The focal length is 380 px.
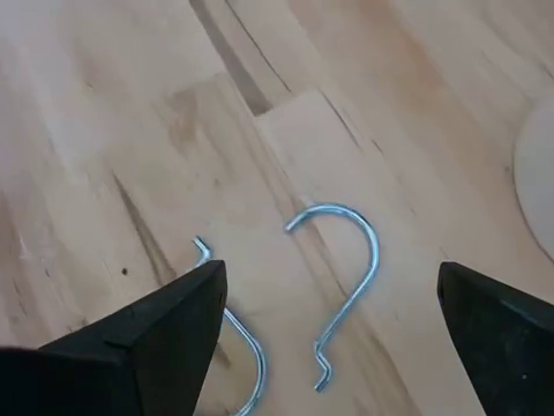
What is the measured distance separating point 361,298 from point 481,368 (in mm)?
69

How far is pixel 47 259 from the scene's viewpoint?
16.7 centimetres

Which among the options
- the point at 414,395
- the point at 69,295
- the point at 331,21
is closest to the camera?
the point at 414,395

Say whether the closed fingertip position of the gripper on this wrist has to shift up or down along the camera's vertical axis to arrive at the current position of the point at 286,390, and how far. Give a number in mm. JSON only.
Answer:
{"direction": "down", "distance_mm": 51}

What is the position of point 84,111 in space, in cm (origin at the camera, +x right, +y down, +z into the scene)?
(-9.3, -4.7, 18.6)

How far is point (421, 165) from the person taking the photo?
162 mm

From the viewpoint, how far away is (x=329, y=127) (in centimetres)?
17.1

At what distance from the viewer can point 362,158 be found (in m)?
0.165

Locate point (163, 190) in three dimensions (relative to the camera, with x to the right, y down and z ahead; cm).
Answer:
(-5.1, -0.8, 17.1)

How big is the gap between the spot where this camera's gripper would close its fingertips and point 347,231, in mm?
52

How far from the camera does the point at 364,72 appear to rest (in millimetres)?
177

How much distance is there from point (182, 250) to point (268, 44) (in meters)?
0.108

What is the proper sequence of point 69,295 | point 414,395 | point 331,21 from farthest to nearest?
point 331,21 → point 69,295 → point 414,395

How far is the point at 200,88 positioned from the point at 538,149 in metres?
0.150

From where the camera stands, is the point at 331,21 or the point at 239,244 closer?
the point at 239,244

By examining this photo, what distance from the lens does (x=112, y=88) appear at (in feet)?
0.617

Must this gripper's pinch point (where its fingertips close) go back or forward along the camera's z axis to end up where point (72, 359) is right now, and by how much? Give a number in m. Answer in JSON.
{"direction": "back", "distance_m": 0.062}

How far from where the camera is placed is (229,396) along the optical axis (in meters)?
0.145

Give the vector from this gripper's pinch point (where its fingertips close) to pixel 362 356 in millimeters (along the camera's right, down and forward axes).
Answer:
(17, 39, 35)

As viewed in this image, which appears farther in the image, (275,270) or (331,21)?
(331,21)

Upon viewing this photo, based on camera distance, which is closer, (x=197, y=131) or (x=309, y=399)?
(x=309, y=399)

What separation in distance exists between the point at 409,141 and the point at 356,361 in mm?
97

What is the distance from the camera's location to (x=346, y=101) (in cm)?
17.4

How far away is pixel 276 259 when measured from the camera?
157 mm

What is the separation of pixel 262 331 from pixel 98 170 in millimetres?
105

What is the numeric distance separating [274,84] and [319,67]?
0.024 metres

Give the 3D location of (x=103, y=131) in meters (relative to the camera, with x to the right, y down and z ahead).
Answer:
(-0.083, -0.037, 0.182)
